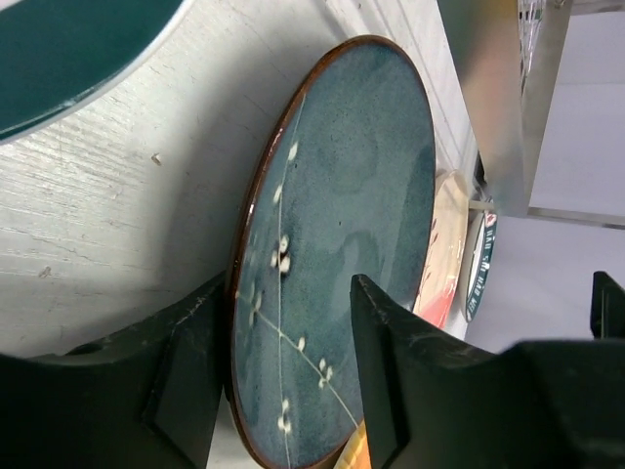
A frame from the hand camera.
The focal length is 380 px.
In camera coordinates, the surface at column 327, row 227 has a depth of 0.19m.
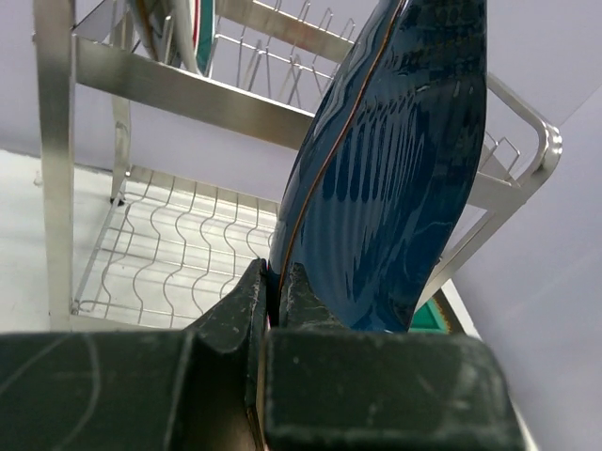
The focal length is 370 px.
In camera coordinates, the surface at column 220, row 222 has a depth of 0.68m.
